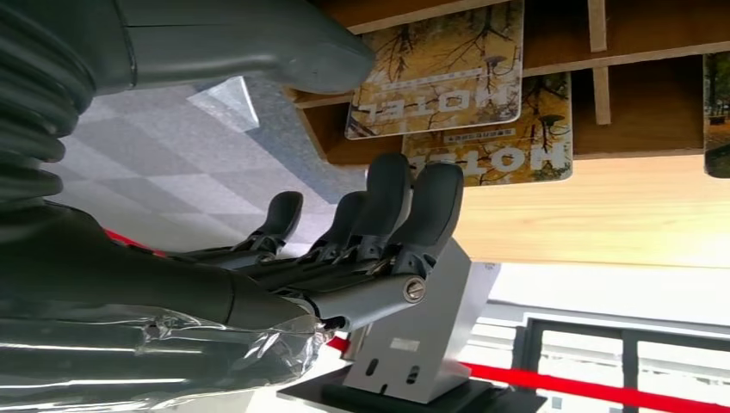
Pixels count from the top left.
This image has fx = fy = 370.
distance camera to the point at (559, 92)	0.131 m
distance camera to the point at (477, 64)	0.125 m
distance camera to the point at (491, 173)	0.133 m
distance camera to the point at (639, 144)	0.123 m
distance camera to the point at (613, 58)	0.111 m
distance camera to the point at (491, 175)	0.133 m
